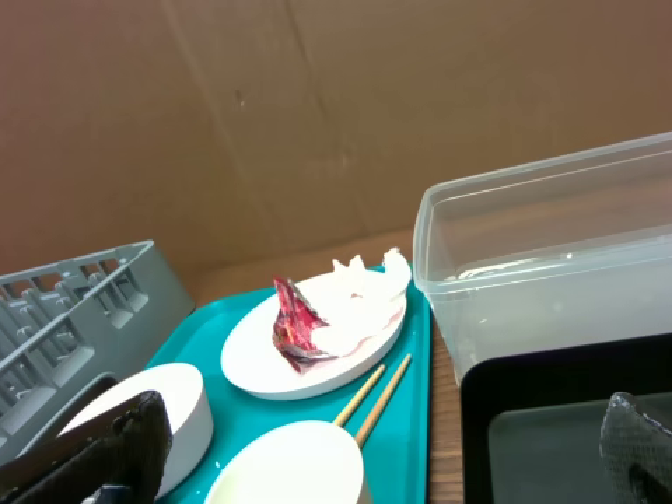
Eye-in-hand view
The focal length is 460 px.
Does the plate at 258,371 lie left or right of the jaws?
Left.
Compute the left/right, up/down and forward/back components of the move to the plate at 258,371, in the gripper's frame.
4.7 inches to the left, 8.1 inches down and 10.3 inches forward.
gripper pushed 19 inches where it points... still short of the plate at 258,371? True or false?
False.
